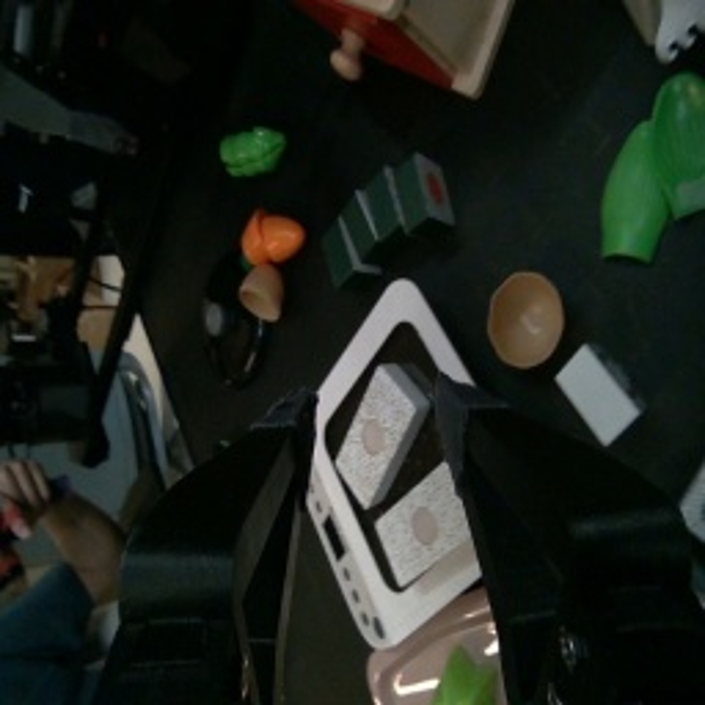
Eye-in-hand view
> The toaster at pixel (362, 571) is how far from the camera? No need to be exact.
Its depth is about 34 centimetres.
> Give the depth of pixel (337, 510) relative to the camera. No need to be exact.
The camera is 35 centimetres from pixel (337, 510).
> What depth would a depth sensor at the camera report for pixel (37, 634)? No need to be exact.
About 72 centimetres.
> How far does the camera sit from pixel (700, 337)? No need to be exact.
Maybe 22 centimetres.
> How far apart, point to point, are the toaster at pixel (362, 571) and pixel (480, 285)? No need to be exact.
Estimated: 19 centimetres.
